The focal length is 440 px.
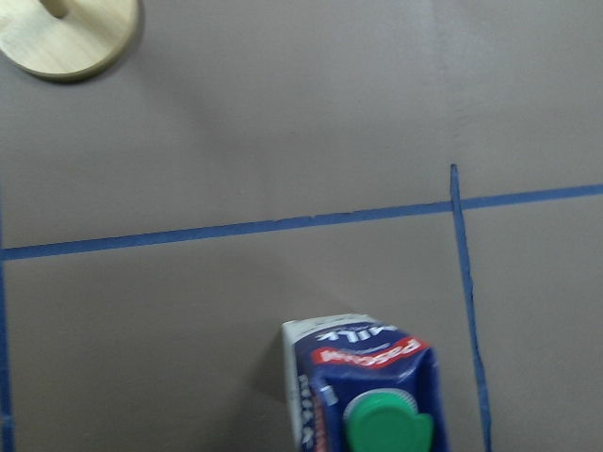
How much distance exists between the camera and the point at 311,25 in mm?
405

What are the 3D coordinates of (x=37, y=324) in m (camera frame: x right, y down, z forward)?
(-0.220, 0.080, 0.363)

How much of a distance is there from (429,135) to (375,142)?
5.1cm

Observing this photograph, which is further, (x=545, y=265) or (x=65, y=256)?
(x=545, y=265)

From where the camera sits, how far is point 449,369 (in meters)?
0.386

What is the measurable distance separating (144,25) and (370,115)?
0.718 feet

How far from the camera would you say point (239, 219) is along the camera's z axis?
15.10 inches

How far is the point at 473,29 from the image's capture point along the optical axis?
1.368 ft

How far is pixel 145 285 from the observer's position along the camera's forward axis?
1.222 ft

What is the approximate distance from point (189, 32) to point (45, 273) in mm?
245

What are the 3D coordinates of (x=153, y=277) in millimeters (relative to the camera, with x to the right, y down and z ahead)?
(-127, 42, 373)

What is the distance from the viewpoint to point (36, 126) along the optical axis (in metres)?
0.377

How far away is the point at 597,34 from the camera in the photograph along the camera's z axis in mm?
427

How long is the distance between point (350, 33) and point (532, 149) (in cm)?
20.2

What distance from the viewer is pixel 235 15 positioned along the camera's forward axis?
40.0 centimetres

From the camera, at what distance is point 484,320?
392mm

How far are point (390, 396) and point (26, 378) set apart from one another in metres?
0.316

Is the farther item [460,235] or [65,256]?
[460,235]

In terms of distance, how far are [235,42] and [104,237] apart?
208 millimetres

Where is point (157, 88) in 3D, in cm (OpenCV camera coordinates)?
(-12.8, -12.5, 38.8)
